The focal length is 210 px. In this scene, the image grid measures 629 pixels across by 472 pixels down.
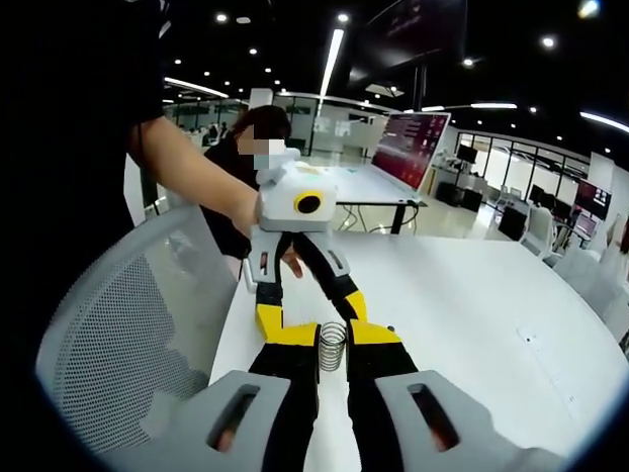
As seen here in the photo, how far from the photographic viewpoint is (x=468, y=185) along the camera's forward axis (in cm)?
411.5

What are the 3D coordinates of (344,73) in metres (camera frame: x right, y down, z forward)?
(0.612, -3.620, 3.729)

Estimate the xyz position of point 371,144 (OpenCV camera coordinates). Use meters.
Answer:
(1.492, -2.432, 5.149)

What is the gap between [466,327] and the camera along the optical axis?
0.310m

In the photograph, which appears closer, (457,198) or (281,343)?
(281,343)

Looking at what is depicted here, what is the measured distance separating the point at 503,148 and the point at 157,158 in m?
6.751

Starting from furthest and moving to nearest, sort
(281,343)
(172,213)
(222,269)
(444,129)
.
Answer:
(444,129) > (222,269) > (172,213) > (281,343)

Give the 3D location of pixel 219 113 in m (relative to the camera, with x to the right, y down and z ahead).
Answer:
(-2.642, -3.299, 4.754)

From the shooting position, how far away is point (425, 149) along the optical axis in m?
0.468

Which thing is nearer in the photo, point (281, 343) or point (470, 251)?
point (281, 343)

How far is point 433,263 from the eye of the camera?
20.64 inches

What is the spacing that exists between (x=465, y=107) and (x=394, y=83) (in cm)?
191.1

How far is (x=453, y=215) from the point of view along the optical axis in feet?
11.963

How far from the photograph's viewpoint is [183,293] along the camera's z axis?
256 mm

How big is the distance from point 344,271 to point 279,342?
142 millimetres

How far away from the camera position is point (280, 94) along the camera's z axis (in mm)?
4834

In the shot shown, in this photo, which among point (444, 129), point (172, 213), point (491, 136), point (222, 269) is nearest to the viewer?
point (172, 213)

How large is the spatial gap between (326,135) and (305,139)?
1.818 feet

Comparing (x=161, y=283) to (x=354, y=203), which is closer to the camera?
(x=161, y=283)

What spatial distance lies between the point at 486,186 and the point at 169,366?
6384 millimetres

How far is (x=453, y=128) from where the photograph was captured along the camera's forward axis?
4.645 m

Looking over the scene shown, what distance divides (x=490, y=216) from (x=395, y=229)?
4.967m

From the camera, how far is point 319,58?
3.197m
